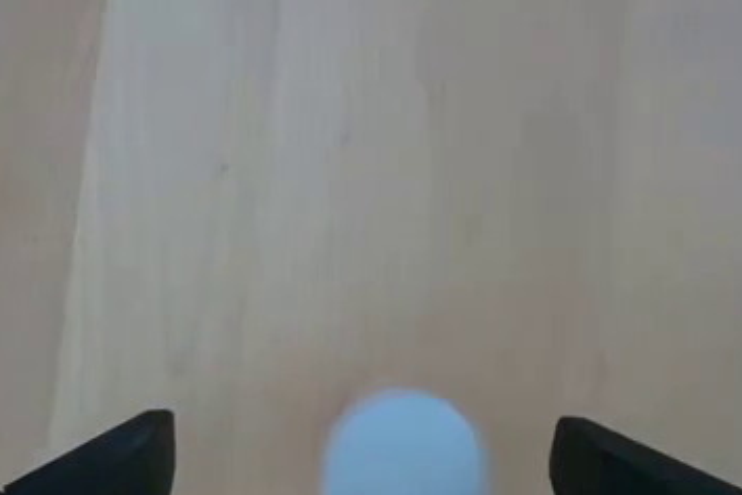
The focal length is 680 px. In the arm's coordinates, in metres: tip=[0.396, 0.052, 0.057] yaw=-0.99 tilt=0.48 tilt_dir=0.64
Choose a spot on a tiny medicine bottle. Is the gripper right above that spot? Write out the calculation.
Tiny medicine bottle: pixel (403, 470)
Going straight down, the gripper lands at: (366, 447)
Error right in the picture ≈ 0.006 m
Error up in the picture ≈ -0.004 m
Picture right, in the arm's axes = (cos(yaw), sin(yaw)) = (cos(-0.99), sin(-0.99)) = (0.549, -0.836)
Picture up, in the arm's axes = (-sin(yaw), cos(yaw)) = (0.836, 0.549)
Move = error right × picture right + error up × picture up = 0.006 × (0.549, -0.836) + (-0.004) × (0.836, 0.549) = (0.000, -0.007) m
Target = tip + move = (0.396, 0.052) + (0.000, -0.007) = (0.396, 0.045) m
Length of the move = √(0.000² + (-0.007)²) = 0.007 m
Lined up (within 0.02 m)? 0.007 < 0.02, so yes
